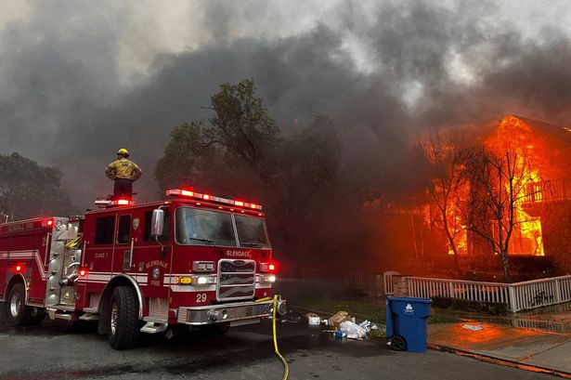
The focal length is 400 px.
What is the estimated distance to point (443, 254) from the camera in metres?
16.5

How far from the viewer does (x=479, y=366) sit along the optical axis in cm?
498

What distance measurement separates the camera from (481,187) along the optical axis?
12.7 m

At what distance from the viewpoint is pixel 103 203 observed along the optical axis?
659 centimetres

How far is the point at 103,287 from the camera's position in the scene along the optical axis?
6.05 m

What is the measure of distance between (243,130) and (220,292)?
40.2ft

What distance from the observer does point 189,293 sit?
509 cm

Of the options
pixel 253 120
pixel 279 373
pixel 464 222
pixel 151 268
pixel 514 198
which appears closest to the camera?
pixel 279 373

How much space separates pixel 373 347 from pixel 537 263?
10.1m

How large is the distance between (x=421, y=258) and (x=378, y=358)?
12.2 m

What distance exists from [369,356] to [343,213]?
1331 cm

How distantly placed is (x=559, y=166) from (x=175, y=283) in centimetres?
1476

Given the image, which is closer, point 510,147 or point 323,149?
point 510,147

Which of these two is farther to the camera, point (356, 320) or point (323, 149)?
point (323, 149)

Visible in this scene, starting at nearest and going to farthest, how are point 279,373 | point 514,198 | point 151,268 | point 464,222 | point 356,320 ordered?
point 279,373, point 151,268, point 356,320, point 514,198, point 464,222

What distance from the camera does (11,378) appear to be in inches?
172

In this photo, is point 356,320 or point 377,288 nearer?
point 356,320

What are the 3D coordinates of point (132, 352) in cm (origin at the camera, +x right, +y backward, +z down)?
(-213, -549, 226)

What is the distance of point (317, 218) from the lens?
18.6 m

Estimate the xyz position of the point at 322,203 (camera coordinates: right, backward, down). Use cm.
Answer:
(172, -1833, 60)

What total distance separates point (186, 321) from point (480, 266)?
41.2ft

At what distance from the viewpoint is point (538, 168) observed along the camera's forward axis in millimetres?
14219

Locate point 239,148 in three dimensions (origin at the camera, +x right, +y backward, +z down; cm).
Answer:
(-205, -1742, -184)
